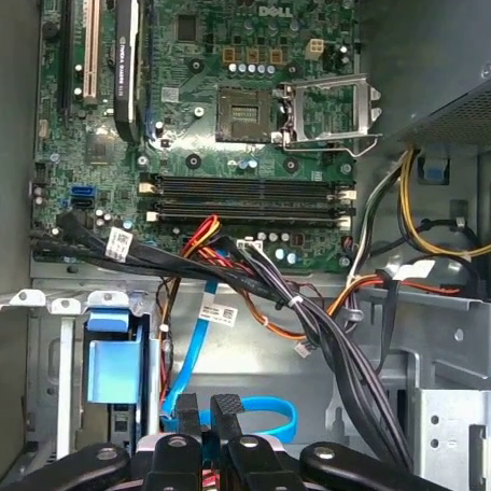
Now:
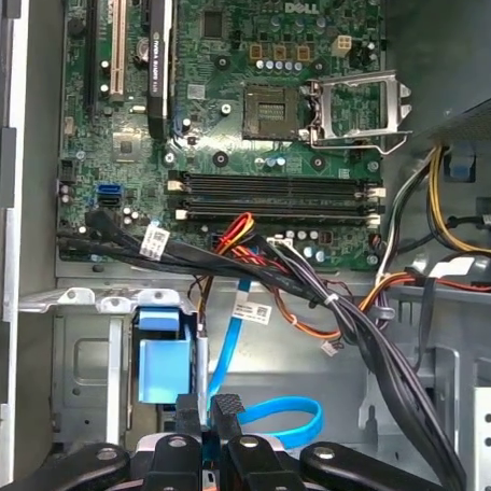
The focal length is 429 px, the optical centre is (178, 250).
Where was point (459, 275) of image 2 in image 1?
[420, 277]
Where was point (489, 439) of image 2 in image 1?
[434, 441]
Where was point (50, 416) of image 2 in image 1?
[23, 415]
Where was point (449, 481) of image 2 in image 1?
hidden
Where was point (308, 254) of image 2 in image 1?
[280, 256]
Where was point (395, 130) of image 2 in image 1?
[366, 133]
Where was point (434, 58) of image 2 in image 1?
[402, 62]
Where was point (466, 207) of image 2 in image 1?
[440, 209]
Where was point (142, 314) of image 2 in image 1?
[92, 316]
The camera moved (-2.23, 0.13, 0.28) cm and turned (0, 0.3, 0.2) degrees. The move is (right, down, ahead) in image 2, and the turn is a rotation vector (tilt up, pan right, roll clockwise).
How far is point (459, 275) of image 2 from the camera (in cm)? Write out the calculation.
Match in image 1: (420, 277)
Lens distortion: small
Without the rotation = (420, 277) rotated by (0, -0.3, -0.2) degrees = (417, 276)
Shift in x = 417 - 459 = -42 px
Pixels from centre = 417 - 178 = 239 px
Depth = (focal length × move right - pixels from centre × move ahead) / shift = (429 × (-2.23) - 239 × 0.28) / (-42) = (-956.67 - 66.92) / (-42) = -1023.59 / (-42) = 24.4 cm
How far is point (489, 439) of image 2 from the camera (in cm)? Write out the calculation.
Match in image 1: (434, 441)
Lens distortion: small
Without the rotation = (434, 441) rotated by (0, -0.3, -0.2) degrees = (432, 440)
Shift in x = 432 - 489 = -57 px
Pixels from centre = 432 - 178 = 254 px
Depth = (focal length × move right - pixels from centre × move ahead) / shift = (429 × (-2.23) - 254 × 0.28) / (-57) = (-956.67 - 71.12) / (-57) = -1027.79 / (-57) = 18.0 cm
